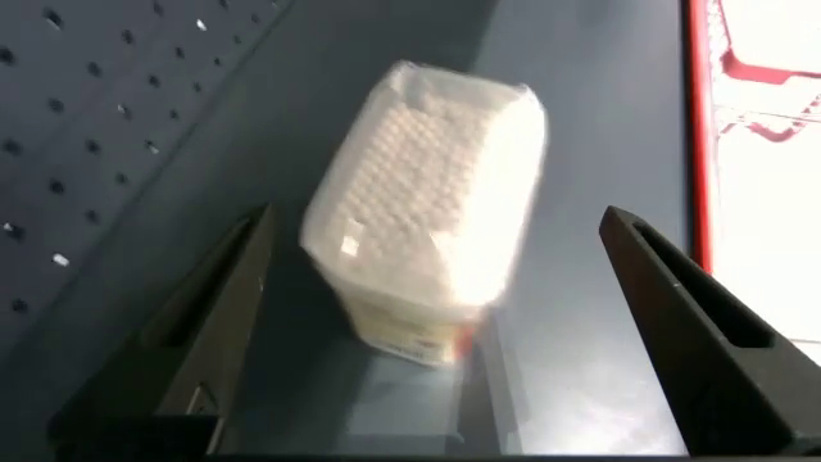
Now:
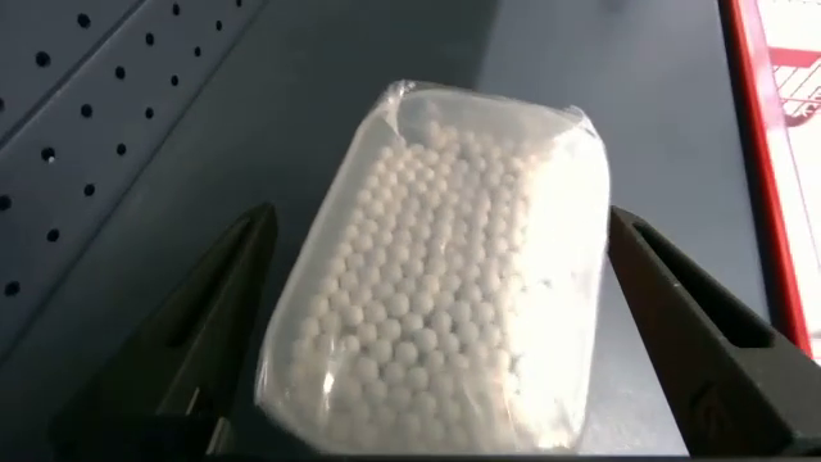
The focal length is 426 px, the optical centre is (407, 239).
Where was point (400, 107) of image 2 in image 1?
[403, 79]
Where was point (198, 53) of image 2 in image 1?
[237, 40]
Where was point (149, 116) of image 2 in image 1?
[197, 89]
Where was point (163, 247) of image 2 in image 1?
[205, 195]
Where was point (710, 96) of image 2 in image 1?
[663, 102]
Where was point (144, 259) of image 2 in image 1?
[189, 204]
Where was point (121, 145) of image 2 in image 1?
[173, 112]
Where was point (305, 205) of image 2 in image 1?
[323, 168]
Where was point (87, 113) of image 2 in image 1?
[151, 83]
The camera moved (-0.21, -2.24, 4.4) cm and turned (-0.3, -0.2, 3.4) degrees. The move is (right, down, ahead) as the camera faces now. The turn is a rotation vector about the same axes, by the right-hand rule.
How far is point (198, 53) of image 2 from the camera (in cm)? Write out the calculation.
In image 1: (237, 40)
Lens distortion: small
Without the rotation = (237, 40) rotated by (0.3, 0.2, -3.4) degrees = (227, 48)
Disparity in x = 227 - 198 = 29 px
Pixels from centre = 227 - 407 = -180 px
Depth = (focal length · move right - pixels from centre · move ahead) / disparity = (426 · (-0.21) - (-180) · 4.4) / 29 = (-89.46 - (-792)) / 29 = 702.54 / 29 = 24.2 cm
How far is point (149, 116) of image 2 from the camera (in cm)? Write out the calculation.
In image 1: (197, 89)
Lens distortion: small
Without the rotation = (197, 89) rotated by (0.3, 0.2, -3.4) degrees = (190, 99)
Disparity in x = 190 - 149 = 41 px
Pixels from centre = 190 - 407 = -217 px
Depth = (focal length · move right - pixels from centre · move ahead) / disparity = (426 · (-0.21) - (-217) · 4.4) / 41 = (-89.46 - (-954.8)) / 41 = 865.34 / 41 = 21.1 cm
